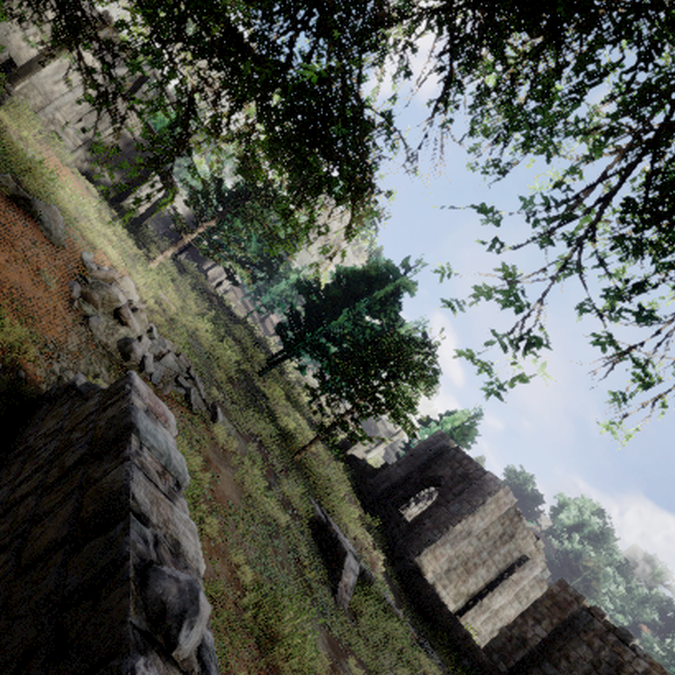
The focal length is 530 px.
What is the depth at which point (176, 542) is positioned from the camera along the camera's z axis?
338 centimetres

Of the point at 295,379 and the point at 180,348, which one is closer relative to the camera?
the point at 180,348

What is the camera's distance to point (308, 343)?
3027 cm

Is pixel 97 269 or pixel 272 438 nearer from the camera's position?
pixel 97 269

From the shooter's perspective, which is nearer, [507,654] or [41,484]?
[41,484]

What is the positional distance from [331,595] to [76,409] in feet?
38.2

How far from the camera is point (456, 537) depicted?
2708 cm

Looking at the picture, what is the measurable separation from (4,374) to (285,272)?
49872 millimetres

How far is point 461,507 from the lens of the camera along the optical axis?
2750cm

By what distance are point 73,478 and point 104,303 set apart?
912 centimetres

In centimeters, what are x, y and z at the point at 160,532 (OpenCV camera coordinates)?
(-113, 123, 328)

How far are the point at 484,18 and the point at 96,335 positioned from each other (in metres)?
10.6

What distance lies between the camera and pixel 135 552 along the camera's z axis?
9.06ft

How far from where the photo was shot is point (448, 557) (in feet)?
91.1

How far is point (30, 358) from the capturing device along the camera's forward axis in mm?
8307

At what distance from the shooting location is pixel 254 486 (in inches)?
537

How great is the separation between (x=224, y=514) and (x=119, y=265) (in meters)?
8.93

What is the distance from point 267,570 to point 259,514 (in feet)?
6.70

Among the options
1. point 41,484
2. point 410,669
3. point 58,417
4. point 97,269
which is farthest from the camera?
point 410,669

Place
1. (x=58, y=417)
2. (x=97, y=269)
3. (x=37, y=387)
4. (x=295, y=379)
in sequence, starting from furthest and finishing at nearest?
(x=295, y=379) → (x=97, y=269) → (x=37, y=387) → (x=58, y=417)

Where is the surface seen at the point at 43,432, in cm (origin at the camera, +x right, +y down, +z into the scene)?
(-340, 110, 577)

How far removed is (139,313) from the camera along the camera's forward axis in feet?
42.9

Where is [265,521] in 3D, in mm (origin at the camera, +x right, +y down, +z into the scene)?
(-1892, 4700, 13641)
